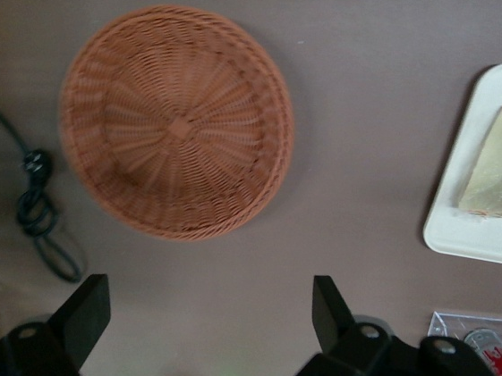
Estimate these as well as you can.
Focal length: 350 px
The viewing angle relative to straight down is 21 deg.
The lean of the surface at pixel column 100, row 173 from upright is 32 deg.
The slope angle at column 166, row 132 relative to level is 2 deg.
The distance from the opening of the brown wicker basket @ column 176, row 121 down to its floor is 47 millimetres.
